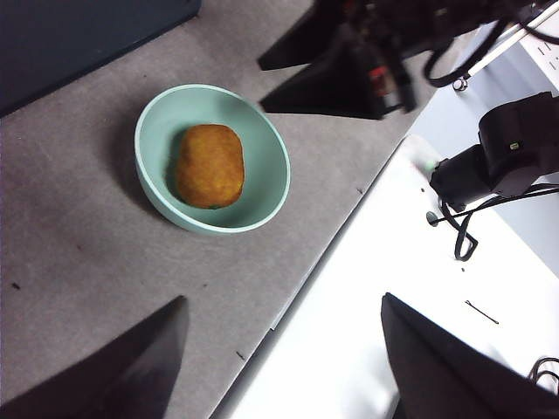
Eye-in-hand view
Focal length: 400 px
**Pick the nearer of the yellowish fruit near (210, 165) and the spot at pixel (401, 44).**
That would be the spot at pixel (401, 44).

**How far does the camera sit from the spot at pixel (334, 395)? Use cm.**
I'd say 33.4 cm.

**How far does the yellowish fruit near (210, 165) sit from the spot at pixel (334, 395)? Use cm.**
I'd say 21.6 cm.

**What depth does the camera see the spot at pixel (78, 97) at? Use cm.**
The spot at pixel (78, 97) sits about 31.3 cm away.

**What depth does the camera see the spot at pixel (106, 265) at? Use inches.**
About 11.0 in.

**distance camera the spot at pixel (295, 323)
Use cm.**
It's about 34.0 cm away.

